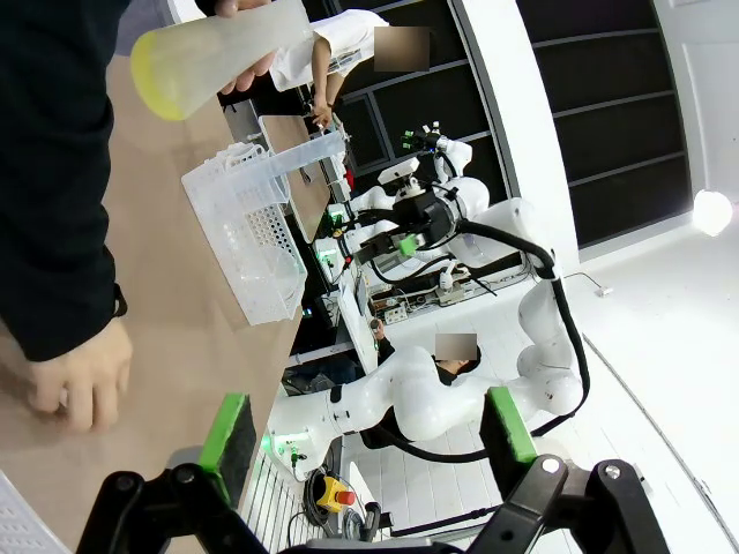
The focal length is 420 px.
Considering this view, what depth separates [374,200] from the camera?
9.029 ft

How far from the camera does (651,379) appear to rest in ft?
9.186

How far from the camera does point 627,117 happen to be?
13.575 ft

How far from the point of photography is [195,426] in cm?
42.9

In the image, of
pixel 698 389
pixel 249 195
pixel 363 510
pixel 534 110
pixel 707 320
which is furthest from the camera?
pixel 534 110

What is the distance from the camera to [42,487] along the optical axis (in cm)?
20.2

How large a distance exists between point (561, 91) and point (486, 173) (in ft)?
4.449

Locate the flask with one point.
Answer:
[204, 55]

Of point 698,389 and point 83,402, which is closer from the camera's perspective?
point 83,402

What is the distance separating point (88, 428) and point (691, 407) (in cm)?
349.0

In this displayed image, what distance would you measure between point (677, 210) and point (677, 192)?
269 mm

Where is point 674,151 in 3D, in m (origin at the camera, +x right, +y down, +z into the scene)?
(4.119, -1.776, 4.294)

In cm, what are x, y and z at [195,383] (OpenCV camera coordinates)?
(-20.4, 11.9, 46.0)

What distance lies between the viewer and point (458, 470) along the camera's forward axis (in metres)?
2.876

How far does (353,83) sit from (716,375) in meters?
4.545

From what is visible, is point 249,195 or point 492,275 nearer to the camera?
point 249,195

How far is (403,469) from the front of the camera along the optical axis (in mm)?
3071

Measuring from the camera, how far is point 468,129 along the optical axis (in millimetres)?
4477
